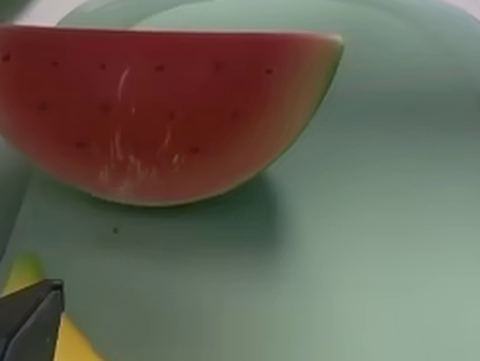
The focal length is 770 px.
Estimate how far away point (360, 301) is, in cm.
26.3
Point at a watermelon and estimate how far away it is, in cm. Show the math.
Pixel: (135, 118)
Edges: (138, 204), (143, 32)
Size in pixels = √((143 - 138)² + (204 - 32)²) = 172 px
Physical size ≈ 6.1 cm
Depth = focal length × physical size / size in pixels = 770 × 6.1 / 172 = 27.3 cm
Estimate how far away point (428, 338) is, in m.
0.251
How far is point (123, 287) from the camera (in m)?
0.271
